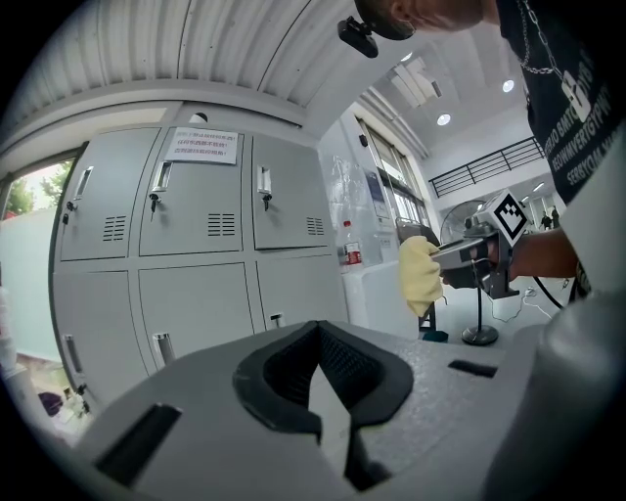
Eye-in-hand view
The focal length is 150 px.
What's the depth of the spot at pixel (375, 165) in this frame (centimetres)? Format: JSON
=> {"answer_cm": 193.3}
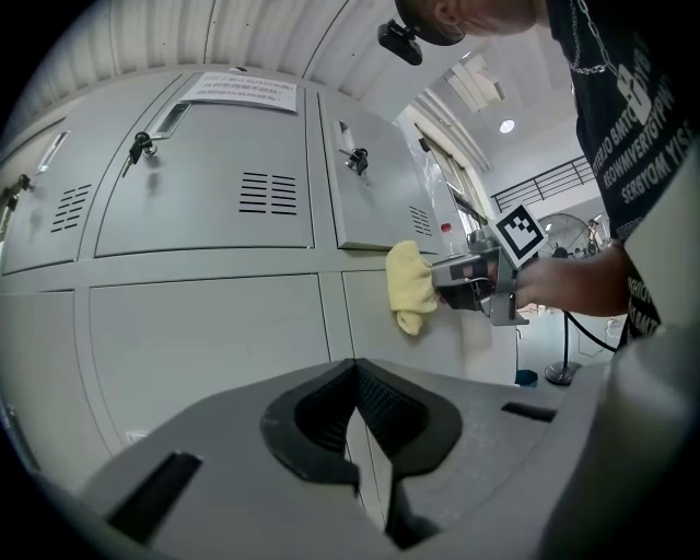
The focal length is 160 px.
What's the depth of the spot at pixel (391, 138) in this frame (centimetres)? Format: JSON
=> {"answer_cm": 36.0}
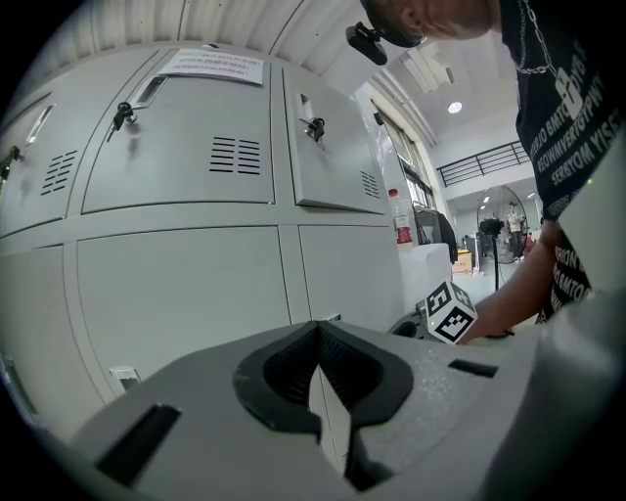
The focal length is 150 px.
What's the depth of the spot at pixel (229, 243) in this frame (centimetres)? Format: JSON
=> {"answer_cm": 15.7}
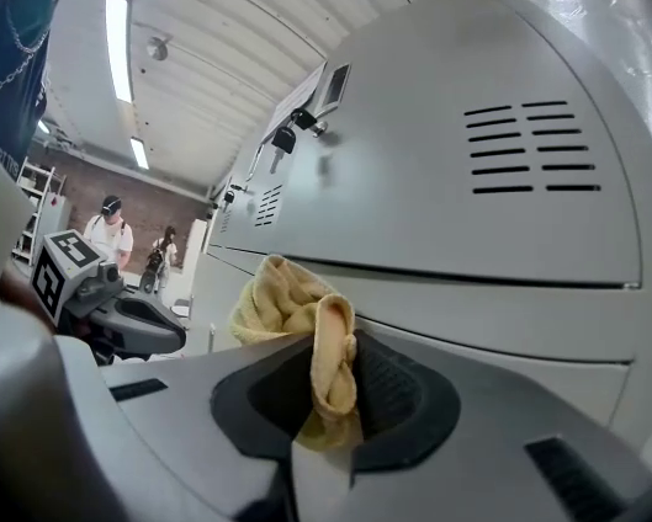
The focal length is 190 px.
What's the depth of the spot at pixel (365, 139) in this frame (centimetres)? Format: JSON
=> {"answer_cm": 13.1}
